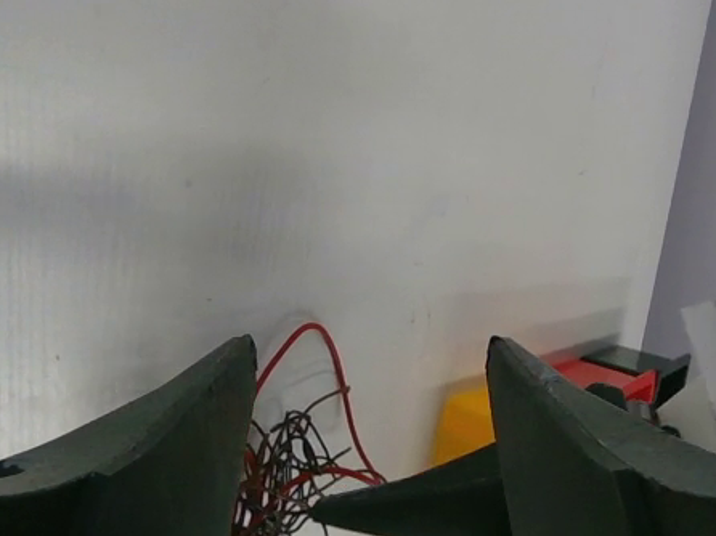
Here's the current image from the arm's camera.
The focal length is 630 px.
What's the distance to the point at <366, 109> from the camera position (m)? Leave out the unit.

0.328

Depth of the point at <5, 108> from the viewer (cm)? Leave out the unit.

20.4

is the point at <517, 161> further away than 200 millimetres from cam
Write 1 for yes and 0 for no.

1

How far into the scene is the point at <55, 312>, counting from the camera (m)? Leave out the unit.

0.229

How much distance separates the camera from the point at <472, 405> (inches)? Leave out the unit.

17.5

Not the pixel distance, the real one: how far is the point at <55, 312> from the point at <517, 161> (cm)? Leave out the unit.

33.4

